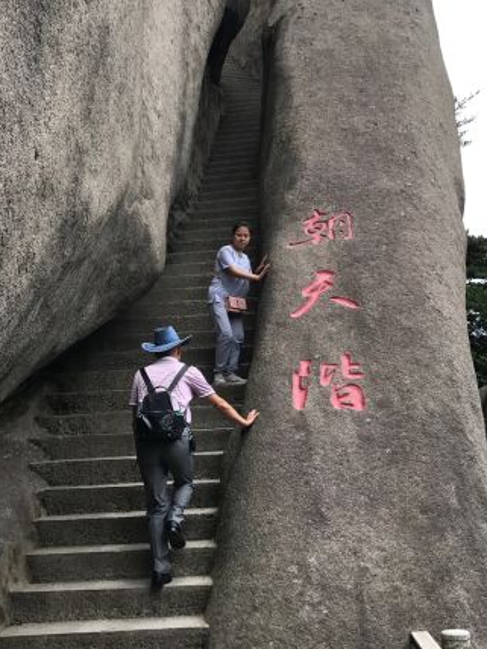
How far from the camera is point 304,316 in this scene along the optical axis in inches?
252

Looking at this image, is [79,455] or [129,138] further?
[79,455]

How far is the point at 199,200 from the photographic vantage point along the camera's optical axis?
36.6 ft

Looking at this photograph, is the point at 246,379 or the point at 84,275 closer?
the point at 84,275

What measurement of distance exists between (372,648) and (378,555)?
0.58 m

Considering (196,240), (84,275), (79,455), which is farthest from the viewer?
(196,240)

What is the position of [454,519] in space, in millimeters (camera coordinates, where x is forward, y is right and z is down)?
(5232, 1452, 1343)

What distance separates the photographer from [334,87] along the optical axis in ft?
26.9

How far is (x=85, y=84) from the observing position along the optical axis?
4.24 metres

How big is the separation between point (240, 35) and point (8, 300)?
16.9 m

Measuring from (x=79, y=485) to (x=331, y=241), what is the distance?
10.2ft

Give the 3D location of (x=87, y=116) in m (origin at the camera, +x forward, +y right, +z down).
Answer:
(4.38, -0.93, -1.24)

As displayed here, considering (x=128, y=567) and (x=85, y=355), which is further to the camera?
(x=85, y=355)

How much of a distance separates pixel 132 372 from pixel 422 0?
6.12 metres

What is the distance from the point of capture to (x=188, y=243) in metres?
9.70

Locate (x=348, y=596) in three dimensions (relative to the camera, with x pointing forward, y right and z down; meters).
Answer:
(4.91, 0.68, 1.77)

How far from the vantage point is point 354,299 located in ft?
21.0

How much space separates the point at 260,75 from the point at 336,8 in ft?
29.9

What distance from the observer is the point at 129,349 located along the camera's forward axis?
7697 millimetres

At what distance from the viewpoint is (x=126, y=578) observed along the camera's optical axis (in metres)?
5.51

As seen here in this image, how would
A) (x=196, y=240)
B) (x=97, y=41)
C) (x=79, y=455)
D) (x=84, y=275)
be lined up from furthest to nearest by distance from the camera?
(x=196, y=240) → (x=79, y=455) → (x=84, y=275) → (x=97, y=41)

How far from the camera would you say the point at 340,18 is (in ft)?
29.5

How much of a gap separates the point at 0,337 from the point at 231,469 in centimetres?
244
